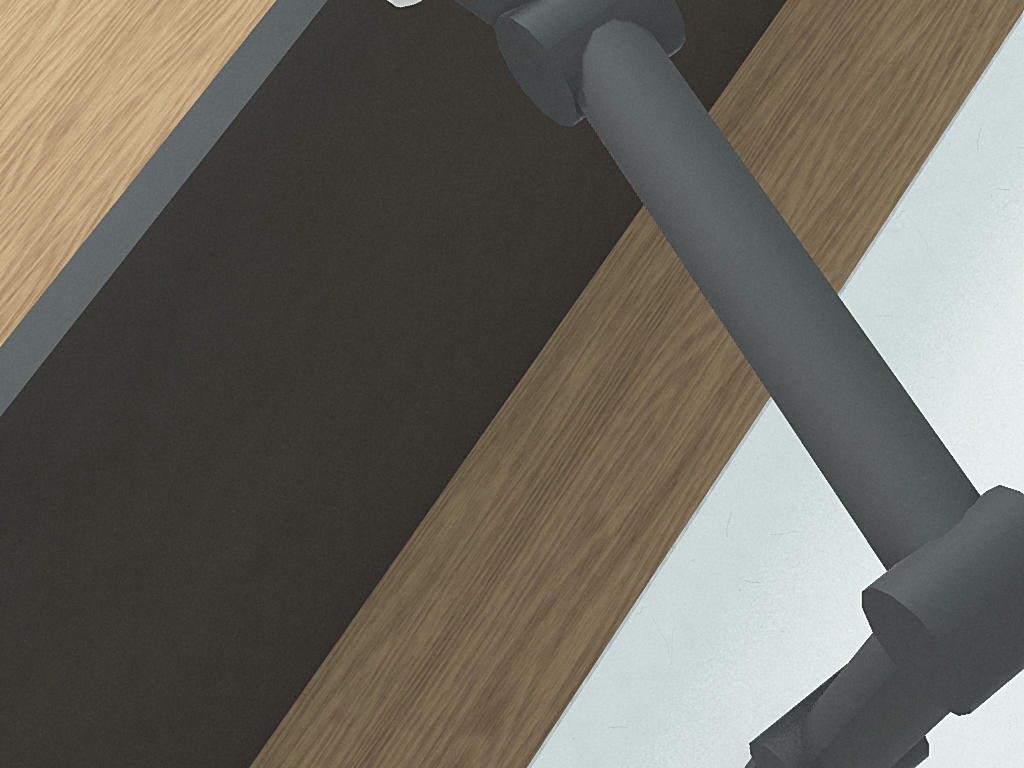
Quick one: point (774, 696) or point (793, 711), which is farther out from the camera?
[1] point (793, 711)
[2] point (774, 696)

2

Which one's nearer, point (635, 108) or point (305, 493)?
[1] point (635, 108)
[2] point (305, 493)

1

If I'm looking through this camera, how far away is point (783, 757)?
[1] 74.7 in
[2] 258.4 in
[3] 40.2 in
[4] 139.0 in

3

Of point (33, 82) and point (771, 729), which has the smaller depth?
[1] point (771, 729)
[2] point (33, 82)

1

If you stretched a string from point (33, 82) straight to point (774, 696), how long would it be?
[1] 86.1 in
[2] 43.3 in
[3] 21.8 in

2

Please estimate how far point (771, 729) lies from point (783, 757).

0.8 in.

